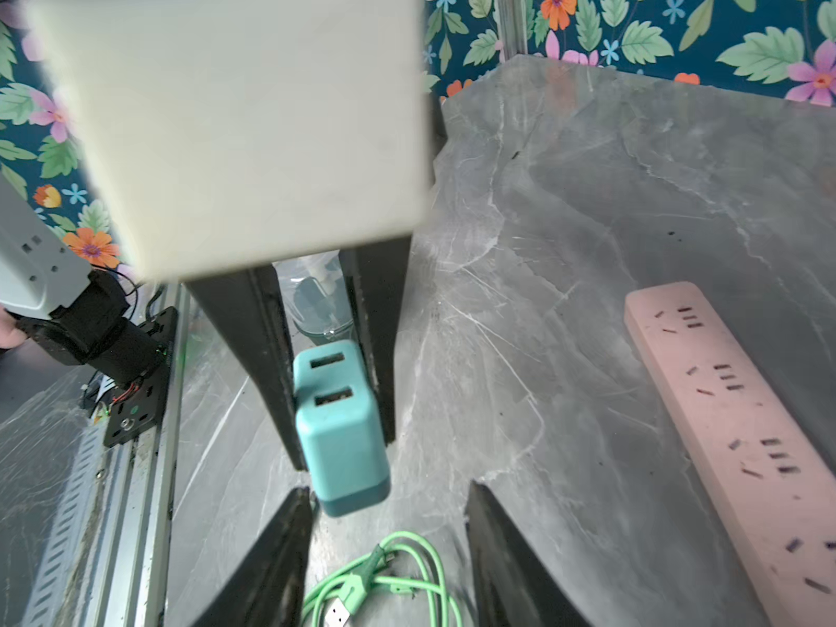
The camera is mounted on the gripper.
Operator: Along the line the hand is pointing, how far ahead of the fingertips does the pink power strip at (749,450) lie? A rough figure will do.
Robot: About 7 centimeters
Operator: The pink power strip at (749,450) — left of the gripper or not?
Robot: Nope
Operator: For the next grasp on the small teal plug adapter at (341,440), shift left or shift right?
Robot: Left
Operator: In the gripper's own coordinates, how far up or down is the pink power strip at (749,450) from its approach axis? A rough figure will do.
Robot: Down 6 centimeters
